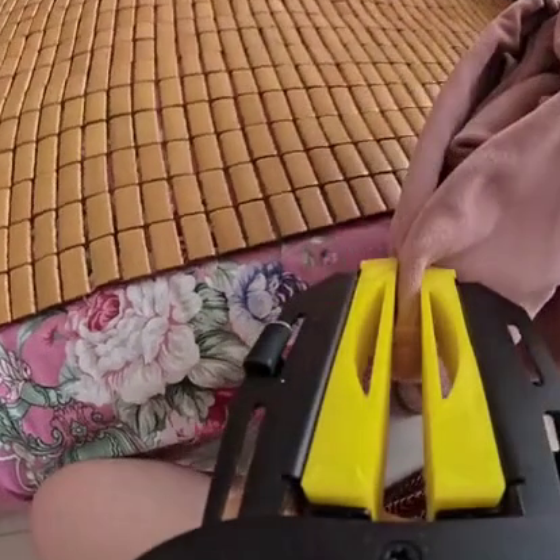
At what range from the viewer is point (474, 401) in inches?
2.74

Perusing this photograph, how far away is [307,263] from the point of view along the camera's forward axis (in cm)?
27.7

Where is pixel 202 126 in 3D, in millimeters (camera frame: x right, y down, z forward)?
(-72, -126, 315)

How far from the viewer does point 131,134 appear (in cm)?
30.4

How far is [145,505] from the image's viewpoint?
0.727 feet

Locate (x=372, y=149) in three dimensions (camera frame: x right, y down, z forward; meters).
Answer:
(0.077, -0.116, 0.317)

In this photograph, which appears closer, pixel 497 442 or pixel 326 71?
pixel 497 442

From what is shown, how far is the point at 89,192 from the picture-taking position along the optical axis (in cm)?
28.2

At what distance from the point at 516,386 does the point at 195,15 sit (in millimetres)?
478

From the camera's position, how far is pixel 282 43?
1.206ft

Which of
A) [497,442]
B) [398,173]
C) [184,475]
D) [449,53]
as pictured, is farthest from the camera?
[449,53]

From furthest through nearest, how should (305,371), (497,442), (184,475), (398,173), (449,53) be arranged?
1. (449,53)
2. (398,173)
3. (184,475)
4. (305,371)
5. (497,442)

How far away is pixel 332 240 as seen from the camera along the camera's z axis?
0.284 meters

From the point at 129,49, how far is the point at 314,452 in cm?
41.6

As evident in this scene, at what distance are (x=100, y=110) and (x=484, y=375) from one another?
1.170ft

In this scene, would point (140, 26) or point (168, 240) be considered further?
point (140, 26)

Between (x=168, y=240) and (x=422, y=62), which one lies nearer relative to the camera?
(x=168, y=240)

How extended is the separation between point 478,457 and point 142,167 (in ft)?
0.983

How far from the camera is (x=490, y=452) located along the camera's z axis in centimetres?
6.0

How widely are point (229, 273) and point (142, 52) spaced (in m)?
0.258

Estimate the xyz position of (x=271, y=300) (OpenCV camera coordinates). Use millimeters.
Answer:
(-6, 14, 266)

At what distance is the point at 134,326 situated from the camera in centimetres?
25.1

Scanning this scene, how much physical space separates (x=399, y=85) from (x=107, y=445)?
413 millimetres
